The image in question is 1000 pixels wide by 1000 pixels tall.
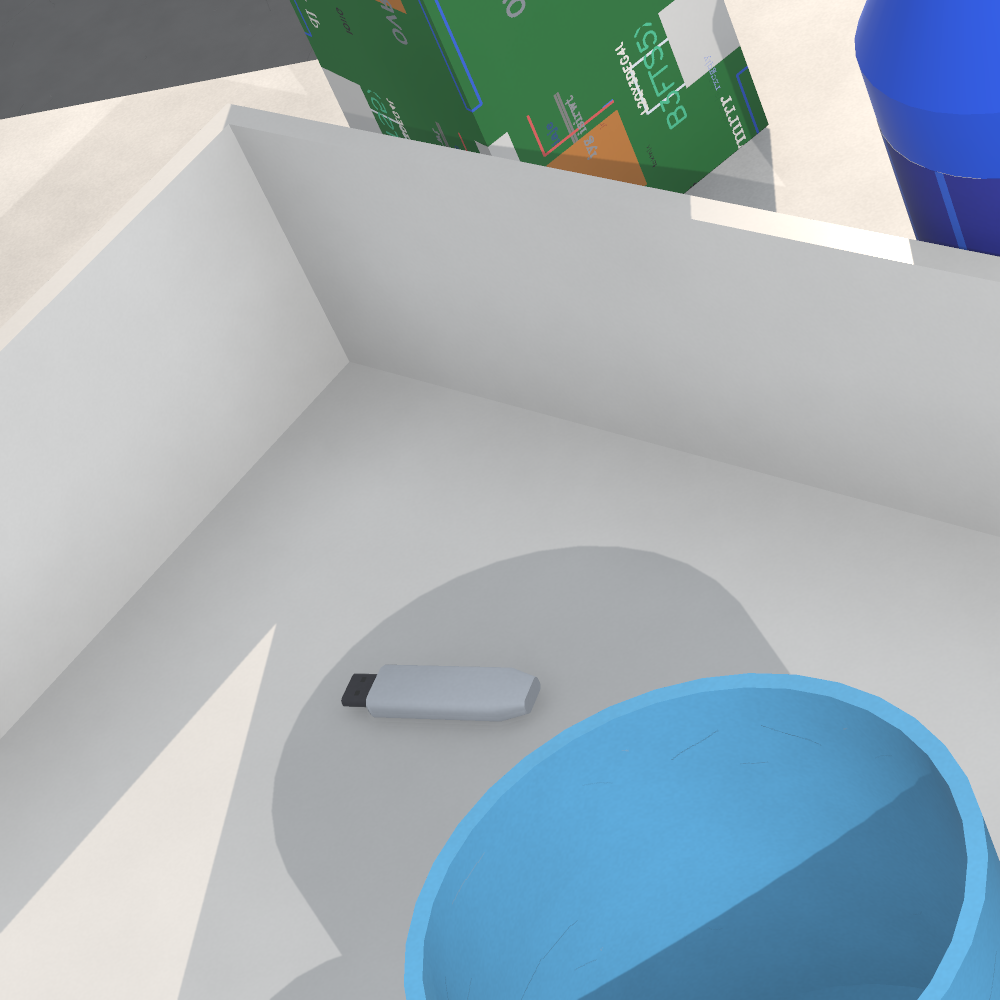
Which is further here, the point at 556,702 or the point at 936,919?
the point at 556,702

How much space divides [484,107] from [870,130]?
0.10 meters

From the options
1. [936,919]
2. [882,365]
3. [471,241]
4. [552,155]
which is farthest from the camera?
[552,155]

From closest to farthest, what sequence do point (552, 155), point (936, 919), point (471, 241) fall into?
1. point (936, 919)
2. point (471, 241)
3. point (552, 155)

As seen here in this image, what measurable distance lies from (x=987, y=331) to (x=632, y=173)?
173 mm

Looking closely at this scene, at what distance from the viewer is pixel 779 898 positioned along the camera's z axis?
0.51m

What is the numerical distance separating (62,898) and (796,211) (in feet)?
0.76

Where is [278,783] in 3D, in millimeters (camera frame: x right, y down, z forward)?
(-45, 58, 614)

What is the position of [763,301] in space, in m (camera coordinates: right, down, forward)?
(0.051, -0.039, 0.585)

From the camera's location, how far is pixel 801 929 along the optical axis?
512 mm

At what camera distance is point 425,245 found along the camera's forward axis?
25.57 inches

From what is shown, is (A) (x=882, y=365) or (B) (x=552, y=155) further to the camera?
(B) (x=552, y=155)

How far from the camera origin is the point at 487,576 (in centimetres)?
63.7

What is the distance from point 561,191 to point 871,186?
4.64 inches

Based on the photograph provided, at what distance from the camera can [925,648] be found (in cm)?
57.8

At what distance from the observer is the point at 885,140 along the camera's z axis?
55.5cm

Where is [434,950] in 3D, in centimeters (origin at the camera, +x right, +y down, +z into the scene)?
(-1.0, 6.9, 45.9)

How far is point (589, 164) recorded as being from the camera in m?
0.69

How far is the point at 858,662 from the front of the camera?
0.58m

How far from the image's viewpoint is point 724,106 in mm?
713

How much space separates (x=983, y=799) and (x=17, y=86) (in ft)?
6.57

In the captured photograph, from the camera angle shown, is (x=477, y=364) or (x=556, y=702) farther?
(x=477, y=364)

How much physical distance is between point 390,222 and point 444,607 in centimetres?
8.5
